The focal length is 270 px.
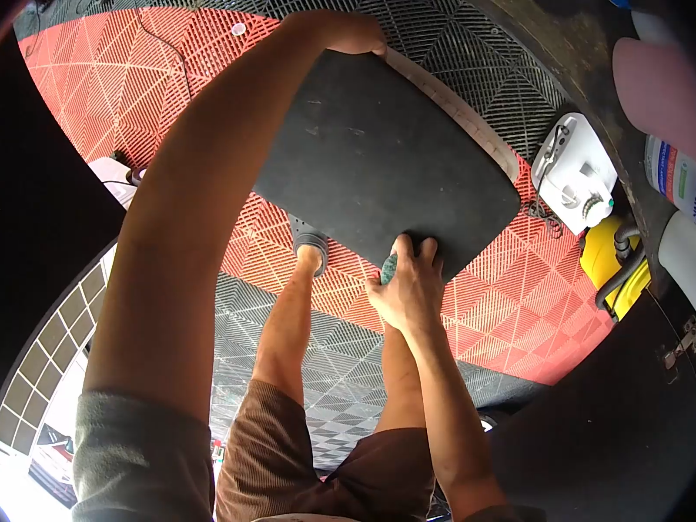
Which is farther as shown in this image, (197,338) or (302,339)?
(302,339)

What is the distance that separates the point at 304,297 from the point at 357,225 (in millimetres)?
309

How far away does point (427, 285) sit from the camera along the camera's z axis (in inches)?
12.52

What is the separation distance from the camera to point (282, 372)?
1.401 ft

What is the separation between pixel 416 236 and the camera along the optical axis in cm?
35.5

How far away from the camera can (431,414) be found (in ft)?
0.87

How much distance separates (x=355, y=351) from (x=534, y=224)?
0.87 meters

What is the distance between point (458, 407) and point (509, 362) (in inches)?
46.92

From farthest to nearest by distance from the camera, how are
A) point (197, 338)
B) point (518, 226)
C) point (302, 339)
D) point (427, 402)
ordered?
1. point (518, 226)
2. point (302, 339)
3. point (427, 402)
4. point (197, 338)

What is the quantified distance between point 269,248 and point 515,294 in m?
0.91

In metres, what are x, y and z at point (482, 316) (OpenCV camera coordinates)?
(0.536, 0.216, 0.949)

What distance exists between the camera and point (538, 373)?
1.23 m

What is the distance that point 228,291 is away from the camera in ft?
3.06

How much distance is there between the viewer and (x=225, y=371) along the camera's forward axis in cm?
133.2

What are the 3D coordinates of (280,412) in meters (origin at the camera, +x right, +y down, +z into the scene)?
(-0.107, 0.244, 0.370)

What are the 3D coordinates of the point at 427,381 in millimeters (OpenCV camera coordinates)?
(93, 138, 278)

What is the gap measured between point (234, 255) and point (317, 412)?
4.196 feet

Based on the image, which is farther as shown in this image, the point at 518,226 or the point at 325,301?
the point at 325,301

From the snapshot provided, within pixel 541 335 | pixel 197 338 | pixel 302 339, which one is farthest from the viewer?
pixel 541 335

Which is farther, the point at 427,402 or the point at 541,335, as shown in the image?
the point at 541,335

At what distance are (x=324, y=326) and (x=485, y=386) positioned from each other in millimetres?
1037

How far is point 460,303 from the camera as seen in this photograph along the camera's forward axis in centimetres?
90.2

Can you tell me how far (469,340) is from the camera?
1.03 metres
